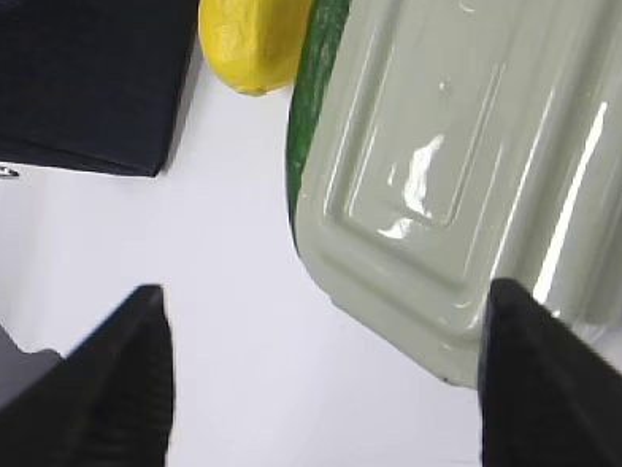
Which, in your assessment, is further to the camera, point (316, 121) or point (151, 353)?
point (316, 121)

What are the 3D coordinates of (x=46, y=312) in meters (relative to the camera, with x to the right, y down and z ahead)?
(-0.183, 0.054, 0.554)

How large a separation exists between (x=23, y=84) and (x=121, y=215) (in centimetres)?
12.4

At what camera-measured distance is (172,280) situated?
433 mm

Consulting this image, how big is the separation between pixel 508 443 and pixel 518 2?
0.389ft

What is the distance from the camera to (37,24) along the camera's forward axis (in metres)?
0.371

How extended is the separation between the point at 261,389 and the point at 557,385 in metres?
0.286

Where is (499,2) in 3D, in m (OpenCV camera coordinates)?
(0.047, -0.058, 0.191)

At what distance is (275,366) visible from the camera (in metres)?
0.359

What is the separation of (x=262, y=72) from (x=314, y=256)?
10.6cm

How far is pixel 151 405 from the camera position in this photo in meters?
0.110

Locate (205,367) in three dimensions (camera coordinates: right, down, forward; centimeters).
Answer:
(-5.3, 6.7, 40.2)

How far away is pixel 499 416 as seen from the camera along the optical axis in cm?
11.0

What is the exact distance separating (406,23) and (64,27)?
0.225 m

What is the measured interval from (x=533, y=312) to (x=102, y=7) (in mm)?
333

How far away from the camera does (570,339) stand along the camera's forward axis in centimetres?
10.0

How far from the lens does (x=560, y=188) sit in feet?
0.588

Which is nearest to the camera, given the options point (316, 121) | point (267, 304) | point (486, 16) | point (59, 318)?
point (486, 16)

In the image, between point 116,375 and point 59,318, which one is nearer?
point 116,375

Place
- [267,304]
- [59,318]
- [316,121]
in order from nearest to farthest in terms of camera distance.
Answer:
[316,121], [267,304], [59,318]

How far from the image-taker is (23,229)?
0.603m

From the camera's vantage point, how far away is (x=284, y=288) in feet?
1.173

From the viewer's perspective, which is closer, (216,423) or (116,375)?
(116,375)
